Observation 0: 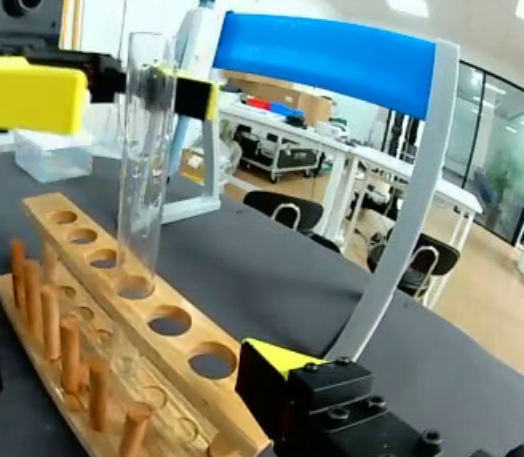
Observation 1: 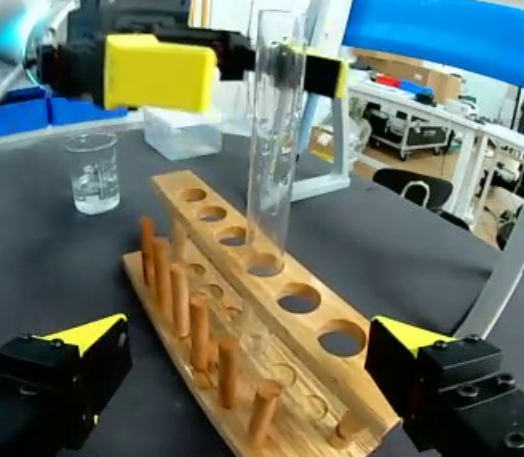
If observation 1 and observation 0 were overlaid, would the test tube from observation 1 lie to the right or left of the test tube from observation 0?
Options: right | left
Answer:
right
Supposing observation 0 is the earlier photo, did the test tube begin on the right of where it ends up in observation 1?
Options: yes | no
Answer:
no
